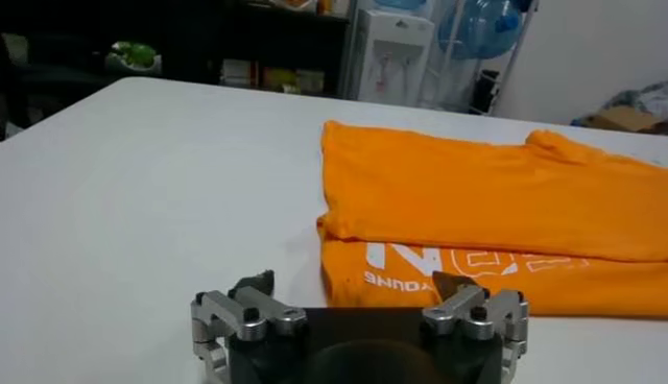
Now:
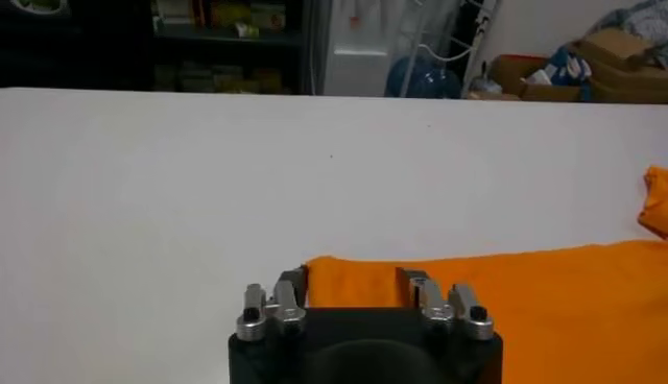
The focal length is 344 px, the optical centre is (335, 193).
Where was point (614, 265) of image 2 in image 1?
[512, 184]
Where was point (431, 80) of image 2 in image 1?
hidden
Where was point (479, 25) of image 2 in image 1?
[493, 97]
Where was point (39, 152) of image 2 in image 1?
[156, 102]
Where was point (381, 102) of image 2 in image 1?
[375, 105]
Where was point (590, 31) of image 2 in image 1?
[602, 108]
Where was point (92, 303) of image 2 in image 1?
[184, 154]
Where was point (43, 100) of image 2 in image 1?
[158, 83]
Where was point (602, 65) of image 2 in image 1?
hidden
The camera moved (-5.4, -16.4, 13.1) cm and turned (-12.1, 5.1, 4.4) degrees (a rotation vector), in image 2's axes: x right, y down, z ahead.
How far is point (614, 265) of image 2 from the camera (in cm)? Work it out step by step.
Match in image 1: (512, 184)
Lens distortion: small
Without the rotation = (512, 184) rotated by (12.1, -5.1, -4.4) degrees = (476, 99)
Parallax in y = 99 - 265 = -166 px
Pixels from centre = 99 - 193 = -94 px
Depth = (focal length * move down - pixels from centre * move ahead) / parallax = (344 * (-16.4) - (-94) * 13.1) / (-166) = (-5641.6 - (-1231.4)) / (-166) = -4410.2 / (-166) = 26.6 cm
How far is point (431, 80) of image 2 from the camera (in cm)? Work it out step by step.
Match in image 1: hidden, so can't triangulate
Estimated depth ~ 161.0 cm
